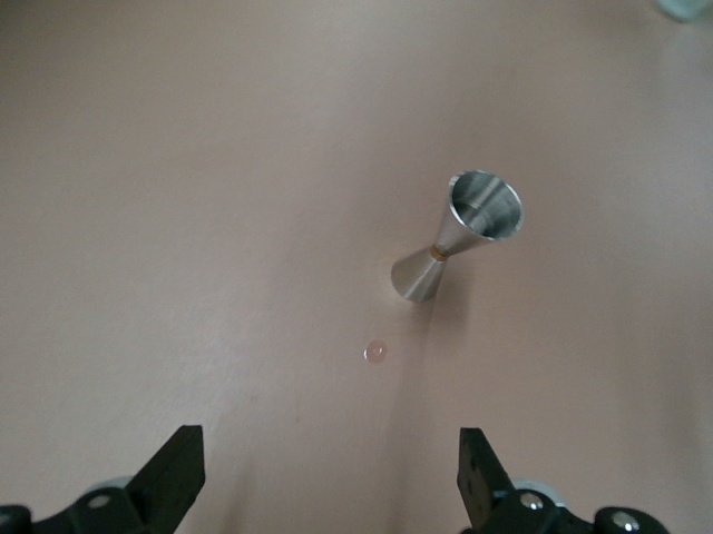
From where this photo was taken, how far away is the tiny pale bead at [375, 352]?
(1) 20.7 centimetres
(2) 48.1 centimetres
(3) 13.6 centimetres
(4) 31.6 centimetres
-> (4) 31.6 centimetres
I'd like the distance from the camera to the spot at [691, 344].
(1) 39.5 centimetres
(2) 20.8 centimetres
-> (1) 39.5 centimetres
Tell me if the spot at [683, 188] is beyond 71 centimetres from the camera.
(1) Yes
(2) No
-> (2) No
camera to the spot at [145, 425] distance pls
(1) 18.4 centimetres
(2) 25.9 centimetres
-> (2) 25.9 centimetres
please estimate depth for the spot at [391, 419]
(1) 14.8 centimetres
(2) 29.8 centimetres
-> (2) 29.8 centimetres
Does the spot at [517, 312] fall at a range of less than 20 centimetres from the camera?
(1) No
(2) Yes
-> (1) No
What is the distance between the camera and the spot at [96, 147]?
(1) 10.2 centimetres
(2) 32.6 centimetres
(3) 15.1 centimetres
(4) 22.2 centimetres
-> (2) 32.6 centimetres
